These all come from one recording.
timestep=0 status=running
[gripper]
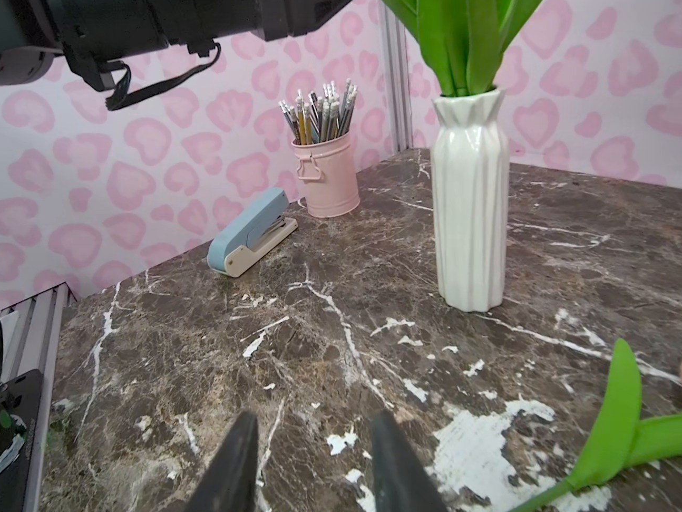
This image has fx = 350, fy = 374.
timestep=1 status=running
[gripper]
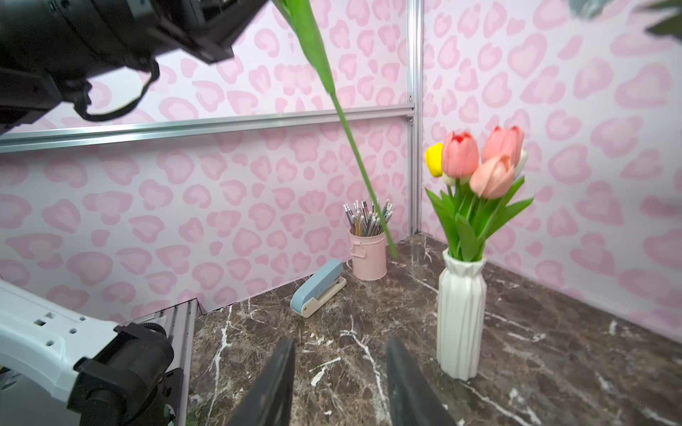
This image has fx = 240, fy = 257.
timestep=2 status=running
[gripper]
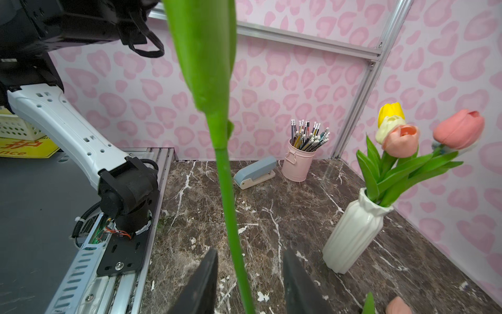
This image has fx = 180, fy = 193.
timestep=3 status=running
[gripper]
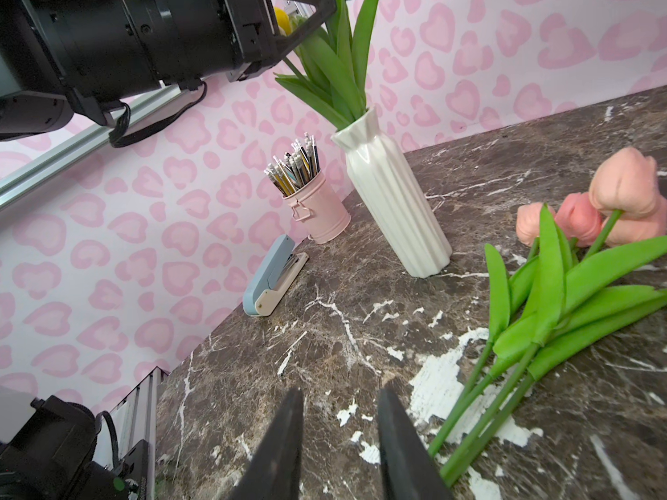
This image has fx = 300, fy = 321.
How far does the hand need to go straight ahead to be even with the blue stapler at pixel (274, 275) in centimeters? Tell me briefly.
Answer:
Around 37.9 cm forward.
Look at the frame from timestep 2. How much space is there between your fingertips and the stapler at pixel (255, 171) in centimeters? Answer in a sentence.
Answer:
The gap is 43.8 cm.
